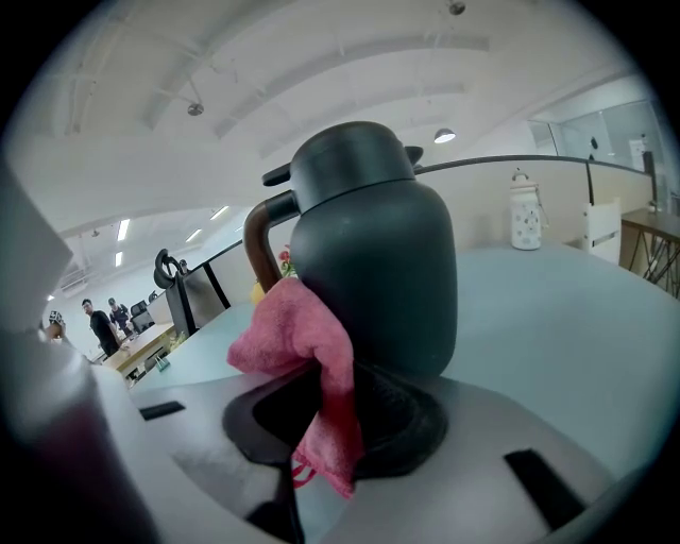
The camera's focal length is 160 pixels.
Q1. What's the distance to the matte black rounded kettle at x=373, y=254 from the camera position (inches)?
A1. 3.2 inches.

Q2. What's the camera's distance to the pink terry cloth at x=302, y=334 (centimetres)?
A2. 9.8 centimetres.

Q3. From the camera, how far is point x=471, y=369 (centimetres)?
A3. 12.0 centimetres.

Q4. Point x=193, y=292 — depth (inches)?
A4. 29.9 inches.

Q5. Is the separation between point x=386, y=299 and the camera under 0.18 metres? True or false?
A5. True.

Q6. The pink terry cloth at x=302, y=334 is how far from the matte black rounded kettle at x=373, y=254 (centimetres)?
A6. 6.6 centimetres.

